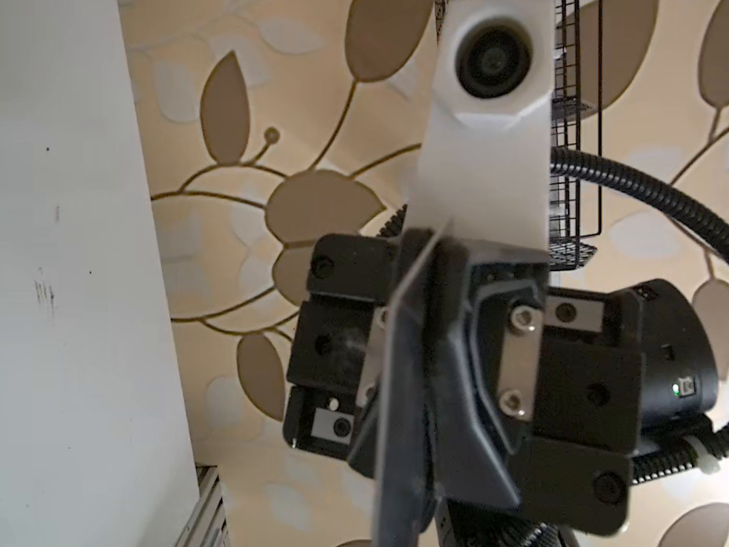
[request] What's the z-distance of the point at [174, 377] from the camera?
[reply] Roughly 53.5 cm.
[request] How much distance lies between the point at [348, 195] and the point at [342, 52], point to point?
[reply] Roughly 14.0 cm.
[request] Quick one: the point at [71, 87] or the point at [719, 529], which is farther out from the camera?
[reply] The point at [719, 529].
